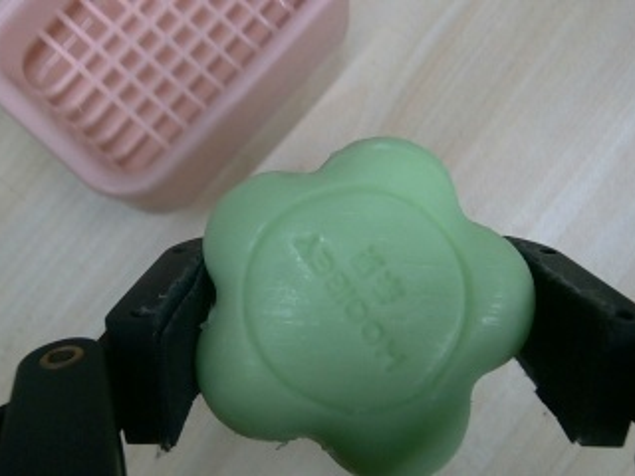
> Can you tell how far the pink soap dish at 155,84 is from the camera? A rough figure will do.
approximately 6 inches
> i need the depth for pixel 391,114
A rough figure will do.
approximately 7 inches
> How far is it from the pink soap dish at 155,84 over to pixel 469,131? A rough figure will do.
approximately 5 inches
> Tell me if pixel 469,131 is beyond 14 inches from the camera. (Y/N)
N
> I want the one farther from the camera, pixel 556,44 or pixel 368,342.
pixel 556,44
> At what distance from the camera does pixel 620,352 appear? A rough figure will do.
approximately 3 inches
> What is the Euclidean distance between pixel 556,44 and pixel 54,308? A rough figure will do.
approximately 9 inches
